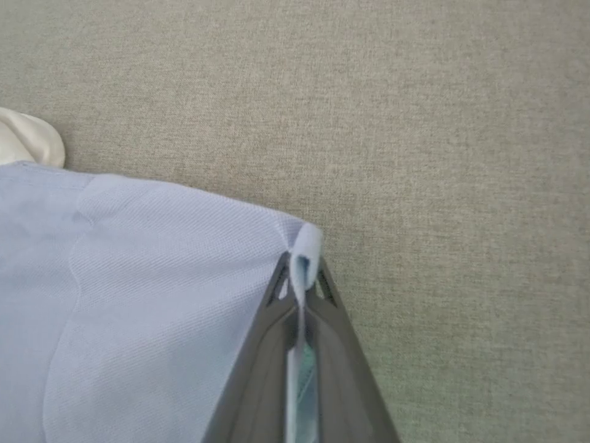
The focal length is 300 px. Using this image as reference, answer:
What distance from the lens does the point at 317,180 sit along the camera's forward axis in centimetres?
15.0

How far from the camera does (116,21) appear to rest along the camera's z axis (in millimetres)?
220

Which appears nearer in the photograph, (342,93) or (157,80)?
(342,93)

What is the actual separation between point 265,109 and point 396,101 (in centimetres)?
7.0

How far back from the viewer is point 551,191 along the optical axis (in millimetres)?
132

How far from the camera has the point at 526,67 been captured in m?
0.154

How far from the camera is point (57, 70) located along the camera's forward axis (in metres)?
0.210

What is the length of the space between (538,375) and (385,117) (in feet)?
0.429

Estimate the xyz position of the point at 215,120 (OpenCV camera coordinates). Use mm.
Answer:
(-45, -57, 171)

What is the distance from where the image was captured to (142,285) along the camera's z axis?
135mm

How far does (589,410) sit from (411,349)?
0.229 ft

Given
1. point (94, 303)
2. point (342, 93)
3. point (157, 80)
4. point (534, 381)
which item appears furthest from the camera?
point (157, 80)

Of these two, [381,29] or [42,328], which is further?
[381,29]

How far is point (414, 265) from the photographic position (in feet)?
0.431

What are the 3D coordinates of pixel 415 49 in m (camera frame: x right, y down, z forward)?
(0.068, -0.097, 0.168)

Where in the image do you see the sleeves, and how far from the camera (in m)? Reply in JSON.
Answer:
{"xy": [148, 238], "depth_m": 0.136}

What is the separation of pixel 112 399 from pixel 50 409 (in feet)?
0.093

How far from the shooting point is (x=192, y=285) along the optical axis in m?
0.125
